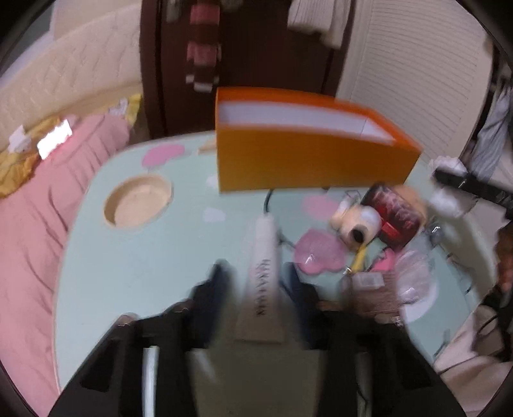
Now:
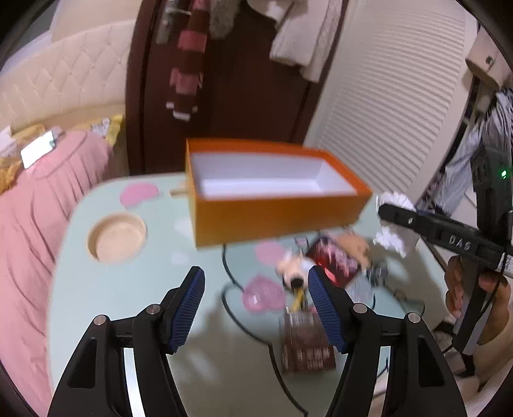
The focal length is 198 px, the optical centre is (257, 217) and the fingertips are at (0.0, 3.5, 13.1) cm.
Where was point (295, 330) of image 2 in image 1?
[360, 293]
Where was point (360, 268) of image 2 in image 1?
[420, 222]
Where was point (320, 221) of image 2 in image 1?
[369, 177]
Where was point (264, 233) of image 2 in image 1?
[311, 183]
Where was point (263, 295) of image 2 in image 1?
[318, 253]
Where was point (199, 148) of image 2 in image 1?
[230, 100]
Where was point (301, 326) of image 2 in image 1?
[367, 289]
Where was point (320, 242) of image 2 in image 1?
[378, 189]
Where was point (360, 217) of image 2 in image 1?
[408, 177]
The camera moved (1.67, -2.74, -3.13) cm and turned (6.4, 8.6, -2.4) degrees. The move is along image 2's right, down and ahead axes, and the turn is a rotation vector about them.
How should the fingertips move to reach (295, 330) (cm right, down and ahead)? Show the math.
In image 1: (360, 293)
Lens distortion: too large to triangulate
Estimated depth ~ 13.5 cm
Right of the camera ~ 3.0 cm
Down from the camera ~ 8.8 cm
From the fingertips = (right, down, depth) - fingertips = (3.0, 8.8, 13.5) - (0.0, 3.5, 13.1) = (3.0, 5.3, 0.4) cm
Between the fingers? no
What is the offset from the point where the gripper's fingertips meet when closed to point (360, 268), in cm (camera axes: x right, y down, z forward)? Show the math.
In image 1: (420, 222)
Lens distortion: too large to triangulate
Estimated depth ~ 17.5 cm
Right of the camera ~ 10.4 cm
Down from the camera ~ 5.1 cm
From the fingertips = (right, down, depth) - fingertips = (10.4, 5.1, 17.5) - (0.0, 3.5, 13.1) = (10.4, 1.6, 4.4) cm
Between the fingers? no
